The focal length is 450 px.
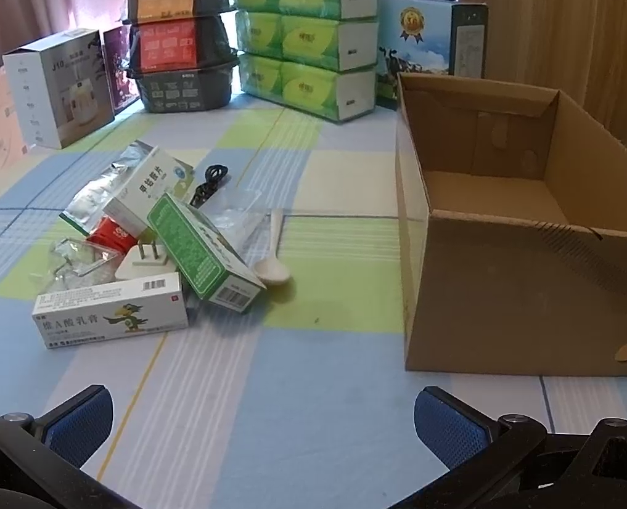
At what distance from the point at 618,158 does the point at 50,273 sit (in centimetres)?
57.1

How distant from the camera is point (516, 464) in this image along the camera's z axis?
0.072 m

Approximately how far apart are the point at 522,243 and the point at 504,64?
71.4cm

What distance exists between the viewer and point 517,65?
2.635 feet

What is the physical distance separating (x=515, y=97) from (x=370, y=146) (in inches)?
8.90

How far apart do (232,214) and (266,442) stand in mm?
289

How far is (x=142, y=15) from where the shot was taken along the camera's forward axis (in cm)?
68.1

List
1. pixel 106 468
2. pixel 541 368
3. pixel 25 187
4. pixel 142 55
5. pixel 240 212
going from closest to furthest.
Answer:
pixel 106 468 → pixel 541 368 → pixel 240 212 → pixel 25 187 → pixel 142 55

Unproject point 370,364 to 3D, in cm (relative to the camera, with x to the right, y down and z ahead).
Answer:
(4.3, 8.1, 33.5)

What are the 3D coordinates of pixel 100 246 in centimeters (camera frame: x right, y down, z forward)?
(-20.4, -0.9, 41.2)

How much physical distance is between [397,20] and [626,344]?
23.56 inches

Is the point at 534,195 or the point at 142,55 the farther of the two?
the point at 142,55

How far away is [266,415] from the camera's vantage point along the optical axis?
0.971ft

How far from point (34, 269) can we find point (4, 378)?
159 mm

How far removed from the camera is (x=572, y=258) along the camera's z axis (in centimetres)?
25.2

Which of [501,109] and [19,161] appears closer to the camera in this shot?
[501,109]

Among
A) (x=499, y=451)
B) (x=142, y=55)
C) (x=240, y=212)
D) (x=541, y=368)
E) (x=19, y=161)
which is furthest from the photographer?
(x=142, y=55)

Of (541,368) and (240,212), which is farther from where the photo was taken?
(240,212)

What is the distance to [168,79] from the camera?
2.445 ft

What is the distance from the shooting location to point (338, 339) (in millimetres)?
355

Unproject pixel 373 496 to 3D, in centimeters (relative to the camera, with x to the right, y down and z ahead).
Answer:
(3.9, 14.2, 24.6)

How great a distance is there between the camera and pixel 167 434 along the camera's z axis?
0.279 m

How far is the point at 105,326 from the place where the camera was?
34.1cm
